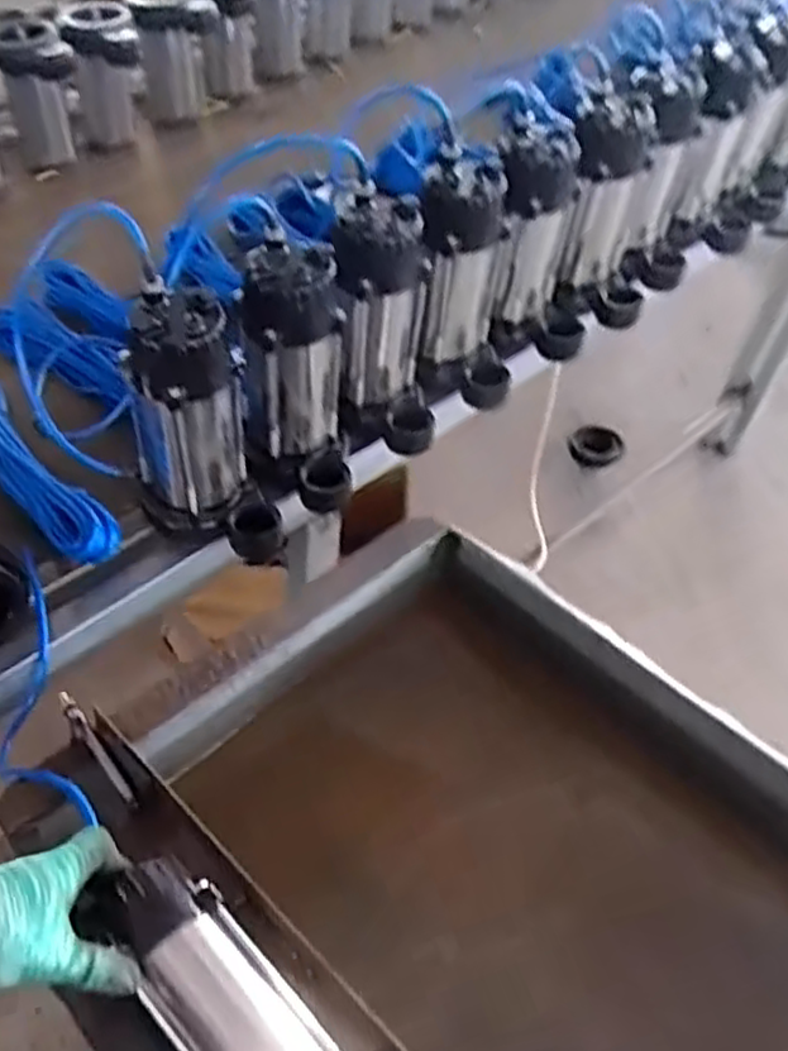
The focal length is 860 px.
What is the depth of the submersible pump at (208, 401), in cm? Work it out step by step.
Edges: (175, 288), (244, 560)
Real size ≈ 27.1 cm
Size in pixels = √((244 − 175)² + (560 − 288)²) = 281 px
Distance = focal length × real size / size in pixels = 860 × 27.1 / 281 = 82.9 cm
